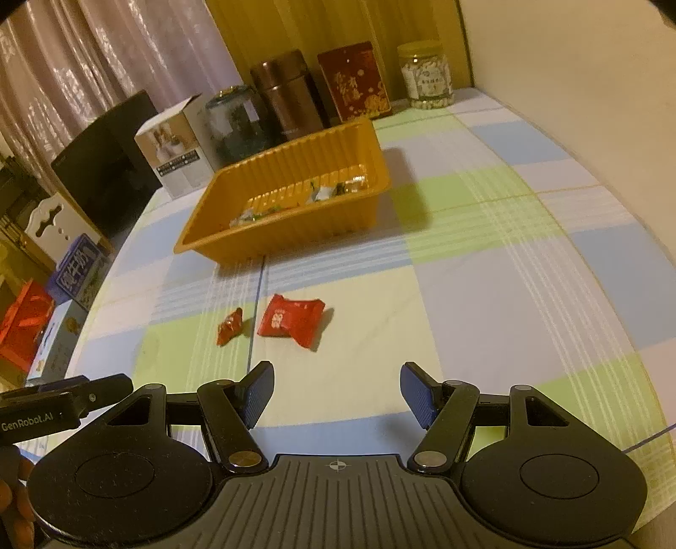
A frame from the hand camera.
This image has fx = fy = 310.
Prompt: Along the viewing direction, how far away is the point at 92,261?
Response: 813 millimeters

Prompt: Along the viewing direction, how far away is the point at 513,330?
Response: 231 millimeters

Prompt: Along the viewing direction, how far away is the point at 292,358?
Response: 283 millimeters

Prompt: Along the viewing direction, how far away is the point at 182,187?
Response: 607 millimeters

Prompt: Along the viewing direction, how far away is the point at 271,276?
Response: 366 millimeters

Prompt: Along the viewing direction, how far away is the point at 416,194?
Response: 380 millimeters

